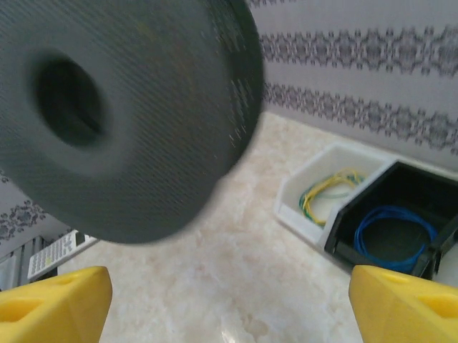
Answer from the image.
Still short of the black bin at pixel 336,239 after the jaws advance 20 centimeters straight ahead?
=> Yes
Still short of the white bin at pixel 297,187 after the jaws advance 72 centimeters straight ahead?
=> No
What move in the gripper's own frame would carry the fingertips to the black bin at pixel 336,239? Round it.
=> Measured from the fingertips in the end effector's frame, the black bin at pixel 336,239 lies 0.15 meters to the right, 0.19 meters down and 0.25 meters forward.
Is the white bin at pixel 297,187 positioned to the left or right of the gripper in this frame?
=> right
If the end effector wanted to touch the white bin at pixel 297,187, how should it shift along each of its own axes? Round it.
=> In the end effector's own frame, reaching the white bin at pixel 297,187 takes a move of 0.12 meters to the right, 0.17 meters down and 0.38 meters forward.
